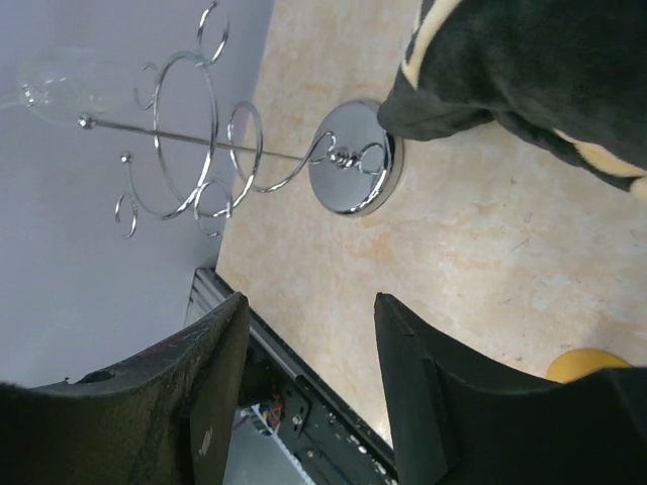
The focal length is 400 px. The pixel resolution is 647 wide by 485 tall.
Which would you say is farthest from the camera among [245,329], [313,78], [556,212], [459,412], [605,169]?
[313,78]

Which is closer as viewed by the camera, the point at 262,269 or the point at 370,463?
the point at 370,463

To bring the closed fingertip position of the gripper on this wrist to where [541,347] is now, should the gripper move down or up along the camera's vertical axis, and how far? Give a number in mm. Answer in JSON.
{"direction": "down", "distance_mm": 71}

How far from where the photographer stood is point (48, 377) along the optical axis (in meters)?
0.73

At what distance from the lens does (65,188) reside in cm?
62.1

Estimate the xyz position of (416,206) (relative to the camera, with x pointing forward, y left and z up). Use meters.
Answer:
(0.449, -0.105, 0.044)

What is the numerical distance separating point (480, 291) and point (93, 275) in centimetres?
65.2

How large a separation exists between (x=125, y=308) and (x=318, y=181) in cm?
50.2

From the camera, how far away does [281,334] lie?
0.63 metres

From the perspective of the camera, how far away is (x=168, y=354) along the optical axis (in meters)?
0.09

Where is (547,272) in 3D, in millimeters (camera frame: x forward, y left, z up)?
(350, -199, -24)

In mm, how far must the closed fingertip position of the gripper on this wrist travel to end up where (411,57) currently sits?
219

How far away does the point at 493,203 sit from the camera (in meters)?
0.38

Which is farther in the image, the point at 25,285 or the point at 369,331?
the point at 25,285

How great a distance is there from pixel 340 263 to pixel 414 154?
0.17 metres

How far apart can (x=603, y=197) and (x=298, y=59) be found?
17.85 inches

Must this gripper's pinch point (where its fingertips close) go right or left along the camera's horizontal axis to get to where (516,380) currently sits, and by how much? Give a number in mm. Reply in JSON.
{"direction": "right", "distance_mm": 38}

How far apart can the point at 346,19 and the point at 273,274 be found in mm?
386

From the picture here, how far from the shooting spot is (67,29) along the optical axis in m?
0.54

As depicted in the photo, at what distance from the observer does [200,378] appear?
86mm

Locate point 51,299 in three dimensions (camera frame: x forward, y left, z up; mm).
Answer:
(679, 472, -93)

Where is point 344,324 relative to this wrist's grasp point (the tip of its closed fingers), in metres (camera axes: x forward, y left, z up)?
(0.384, -0.032, -0.086)

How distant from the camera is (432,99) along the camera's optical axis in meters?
0.31

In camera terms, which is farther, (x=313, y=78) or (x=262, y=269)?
(x=262, y=269)

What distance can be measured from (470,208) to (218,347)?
35.4cm

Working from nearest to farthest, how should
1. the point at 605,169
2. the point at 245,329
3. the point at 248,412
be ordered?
the point at 245,329
the point at 605,169
the point at 248,412

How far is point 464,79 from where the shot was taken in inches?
10.48
